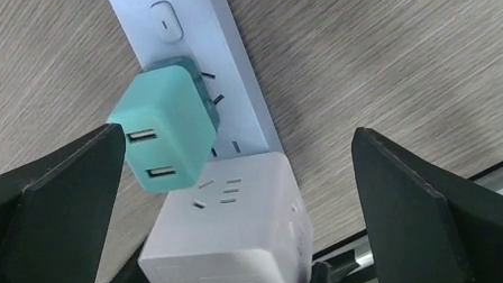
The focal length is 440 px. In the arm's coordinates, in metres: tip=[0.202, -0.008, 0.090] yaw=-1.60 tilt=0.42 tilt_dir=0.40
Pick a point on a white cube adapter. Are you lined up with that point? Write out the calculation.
White cube adapter: pixel (225, 253)
Where the gripper would land: (267, 41)
Error right in the picture ≈ -0.002 m
Error up in the picture ≈ -0.053 m
Picture right, in the arm's axes = (cos(yaw), sin(yaw)) = (cos(-1.60), sin(-1.60)) = (-0.029, -1.000)
Picture up, in the arm's axes = (-sin(yaw), cos(yaw)) = (1.000, -0.029)
Move = error right * picture right + error up * picture up = -0.002 * (-0.029, -1.000) + (-0.053) * (1.000, -0.029) = (-0.053, 0.004) m
Target = tip + move = (0.202, -0.008) + (-0.053, 0.004) = (0.149, -0.004) m
Distance to move = sqrt((-0.053)^2 + 0.004^2) = 0.053 m
Lined up (within 0.02 m)? 0.053 >= 0.02, so no
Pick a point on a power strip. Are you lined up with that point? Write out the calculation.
Power strip: pixel (176, 2)
Where the gripper would land: (267, 41)
Error right in the picture ≈ -0.035 m
Error up in the picture ≈ 0.027 m
Picture right, in the arm's axes = (cos(yaw), sin(yaw)) = (cos(-1.60), sin(-1.60)) = (-0.029, -1.000)
Picture up, in the arm's axes = (-sin(yaw), cos(yaw)) = (1.000, -0.029)
Move = error right * picture right + error up * picture up = -0.035 * (-0.029, -1.000) + 0.027 * (1.000, -0.029) = (0.028, 0.034) m
Target = tip + move = (0.202, -0.008) + (0.028, 0.034) = (0.230, 0.026) m
Distance to move = sqrt(0.028^2 + 0.034^2) = 0.044 m
Lined up (within 0.02 m)? 0.044 >= 0.02, so no
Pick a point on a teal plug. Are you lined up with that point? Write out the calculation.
Teal plug: pixel (163, 131)
Where the gripper would land: (267, 41)
Error right in the picture ≈ -0.028 m
Error up in the picture ≈ -0.008 m
Picture right, in the arm's axes = (cos(yaw), sin(yaw)) = (cos(-1.60), sin(-1.60)) = (-0.029, -1.000)
Picture up, in the arm's axes = (-sin(yaw), cos(yaw)) = (1.000, -0.029)
Move = error right * picture right + error up * picture up = -0.028 * (-0.029, -1.000) + (-0.008) * (1.000, -0.029) = (-0.007, 0.028) m
Target = tip + move = (0.202, -0.008) + (-0.007, 0.028) = (0.195, 0.020) m
Distance to move = sqrt((-0.007)^2 + 0.028^2) = 0.029 m
Lined up (within 0.02 m)? 0.029 >= 0.02, so no
